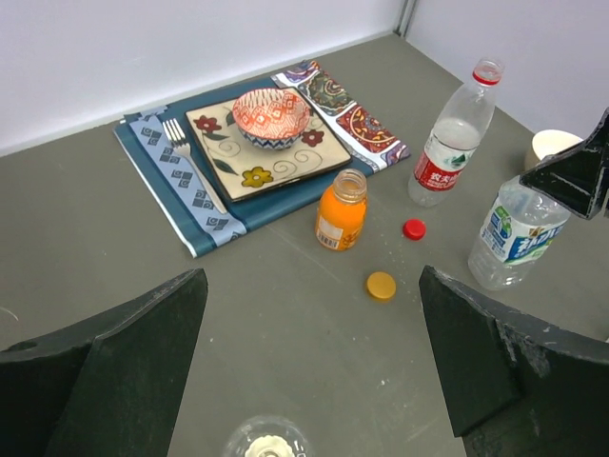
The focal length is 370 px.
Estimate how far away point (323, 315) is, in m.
0.464
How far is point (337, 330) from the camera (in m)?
0.455
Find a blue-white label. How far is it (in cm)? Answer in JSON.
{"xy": [517, 243], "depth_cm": 41.6}
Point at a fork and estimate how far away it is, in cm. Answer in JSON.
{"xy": [174, 132], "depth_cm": 59.9}
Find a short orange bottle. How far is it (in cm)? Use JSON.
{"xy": [341, 213], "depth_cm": 45.5}
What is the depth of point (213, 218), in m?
0.524
